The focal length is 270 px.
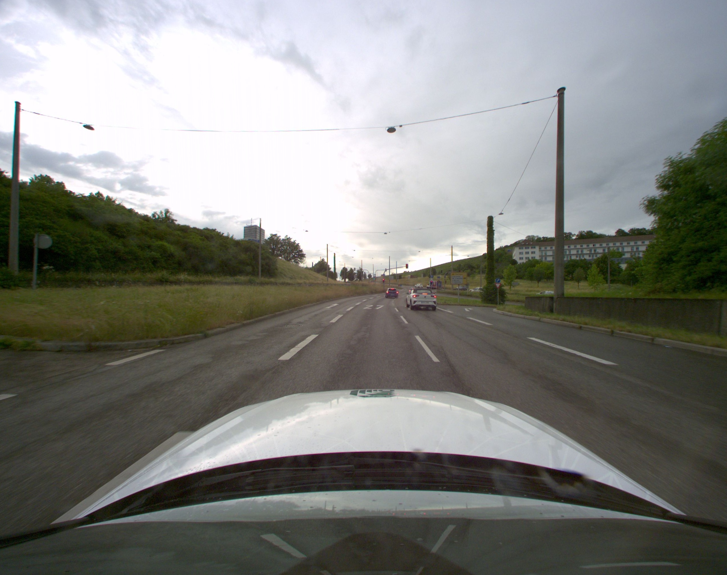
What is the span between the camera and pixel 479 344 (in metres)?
7.27

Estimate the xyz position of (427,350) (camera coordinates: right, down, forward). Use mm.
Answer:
(1433, 1554, 6633)

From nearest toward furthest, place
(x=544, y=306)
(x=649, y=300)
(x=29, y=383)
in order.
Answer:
(x=29, y=383)
(x=649, y=300)
(x=544, y=306)

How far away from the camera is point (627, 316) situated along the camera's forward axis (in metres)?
10.2

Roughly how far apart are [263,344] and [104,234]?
2869 centimetres

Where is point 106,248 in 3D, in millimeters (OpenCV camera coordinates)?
(-22936, -3235, 23791)

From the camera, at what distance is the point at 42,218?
20041 millimetres

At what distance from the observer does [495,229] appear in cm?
3617

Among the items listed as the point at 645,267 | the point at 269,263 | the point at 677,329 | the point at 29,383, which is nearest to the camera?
the point at 29,383

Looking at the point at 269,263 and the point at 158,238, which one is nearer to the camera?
the point at 158,238

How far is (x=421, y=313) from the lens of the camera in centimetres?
1652

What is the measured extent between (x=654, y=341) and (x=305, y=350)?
9717 mm

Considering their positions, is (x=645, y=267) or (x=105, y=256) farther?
(x=105, y=256)

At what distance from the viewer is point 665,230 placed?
11.8 m

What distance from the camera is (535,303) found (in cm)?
1613

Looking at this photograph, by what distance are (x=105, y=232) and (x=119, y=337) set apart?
26.8 meters

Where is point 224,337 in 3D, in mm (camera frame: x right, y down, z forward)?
(-4408, 1565, 8334)

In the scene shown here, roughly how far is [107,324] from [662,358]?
13.4 metres

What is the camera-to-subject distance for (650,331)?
8372mm

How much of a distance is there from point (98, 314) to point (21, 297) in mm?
4259

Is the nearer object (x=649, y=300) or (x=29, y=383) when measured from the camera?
(x=29, y=383)

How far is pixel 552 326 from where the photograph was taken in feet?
37.0

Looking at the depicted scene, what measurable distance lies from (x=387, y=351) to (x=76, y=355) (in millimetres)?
6899
